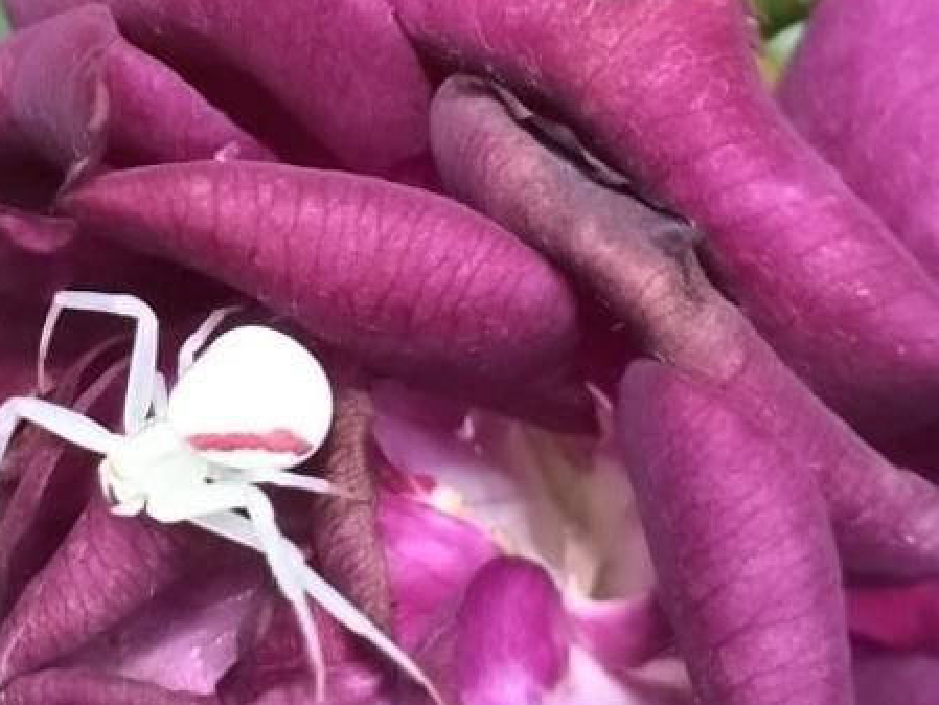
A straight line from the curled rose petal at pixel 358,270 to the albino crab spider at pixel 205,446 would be 1 cm long.
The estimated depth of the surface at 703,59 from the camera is 13 cm.
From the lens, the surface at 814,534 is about 12 cm away.
